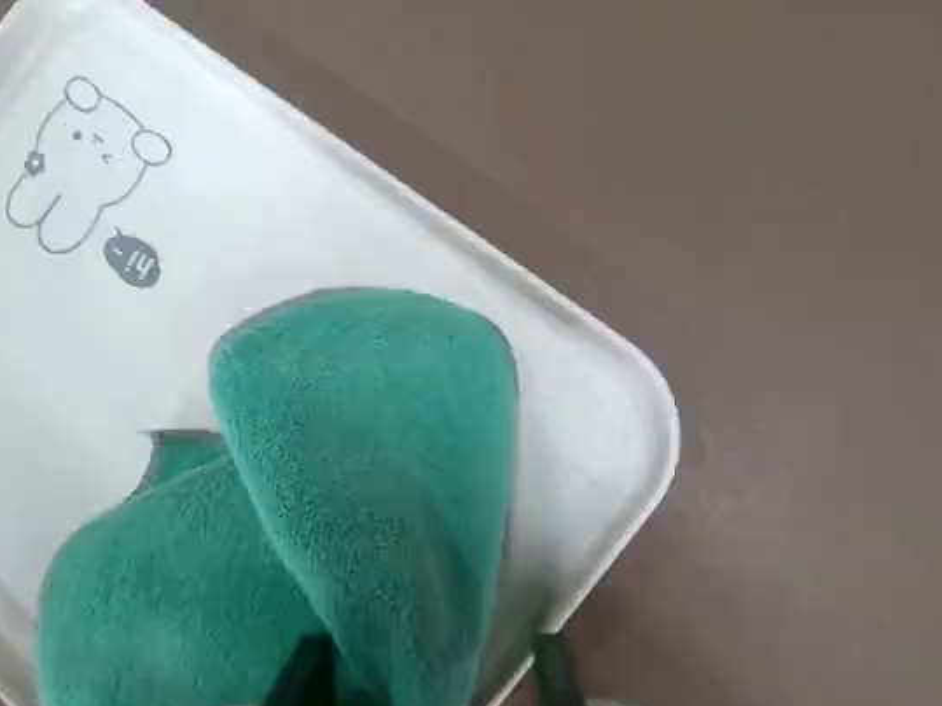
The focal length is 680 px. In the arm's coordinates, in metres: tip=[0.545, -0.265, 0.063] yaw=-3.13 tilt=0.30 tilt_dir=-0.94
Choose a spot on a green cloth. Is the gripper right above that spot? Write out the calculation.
Green cloth: pixel (376, 453)
Going straight down, the gripper lands at: (437, 659)
Gap right in the image ≈ -0.015 m
Gap up in the image ≈ 0.048 m
Image right, in the arm's axes = (cos(yaw), sin(yaw)) = (cos(-3.13), sin(-3.13)) = (-1.000, -0.012)
Image up, in the arm's axes = (-sin(yaw), cos(yaw)) = (0.012, -1.000)
Move = gap right · image right + gap up · image up = -0.015 · (-1.000, -0.012) + 0.048 · (0.012, -1.000) = (0.016, -0.048) m
Target = tip + move = (0.545, -0.265) + (0.016, -0.048) = (0.561, -0.313) m
Distance to move = √(0.016² + (-0.048)²) = 0.051 m
Lined up (within 0.02 m)? 0.051 ≥ 0.02, so no
